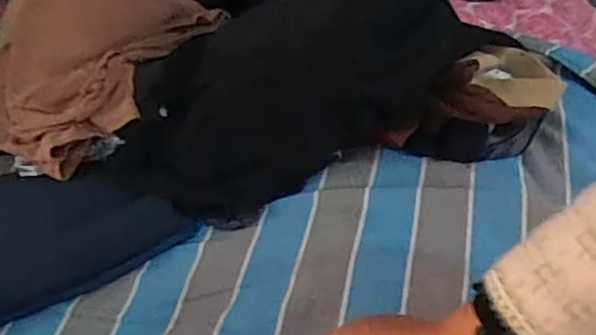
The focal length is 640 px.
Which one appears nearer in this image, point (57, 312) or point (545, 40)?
point (57, 312)

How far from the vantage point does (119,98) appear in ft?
2.234

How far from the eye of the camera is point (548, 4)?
0.888 m

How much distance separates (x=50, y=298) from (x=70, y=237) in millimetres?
60

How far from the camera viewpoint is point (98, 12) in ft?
2.446

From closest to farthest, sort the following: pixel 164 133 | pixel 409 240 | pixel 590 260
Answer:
pixel 590 260 < pixel 409 240 < pixel 164 133

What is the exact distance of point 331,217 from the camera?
2.178 feet

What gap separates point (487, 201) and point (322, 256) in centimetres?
18.1

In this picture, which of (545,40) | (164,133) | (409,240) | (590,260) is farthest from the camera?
(545,40)

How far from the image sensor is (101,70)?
0.681 m

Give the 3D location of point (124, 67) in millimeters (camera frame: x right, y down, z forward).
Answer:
(-190, -110, 711)

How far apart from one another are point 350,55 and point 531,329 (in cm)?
35.4

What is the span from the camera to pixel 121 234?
66.7 cm

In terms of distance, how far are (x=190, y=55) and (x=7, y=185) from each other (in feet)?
0.793

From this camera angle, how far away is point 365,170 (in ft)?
2.293

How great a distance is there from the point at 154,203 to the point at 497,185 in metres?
0.362

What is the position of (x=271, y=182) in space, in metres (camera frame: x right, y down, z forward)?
(-0.028, 0.016, 0.689)

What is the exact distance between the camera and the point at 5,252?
0.658 m

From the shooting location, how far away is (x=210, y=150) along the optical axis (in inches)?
26.93

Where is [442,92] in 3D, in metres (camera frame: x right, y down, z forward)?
(0.146, -0.076, 0.637)

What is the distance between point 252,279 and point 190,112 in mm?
192

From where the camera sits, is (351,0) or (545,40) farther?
(545,40)

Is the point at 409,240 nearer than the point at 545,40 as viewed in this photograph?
Yes
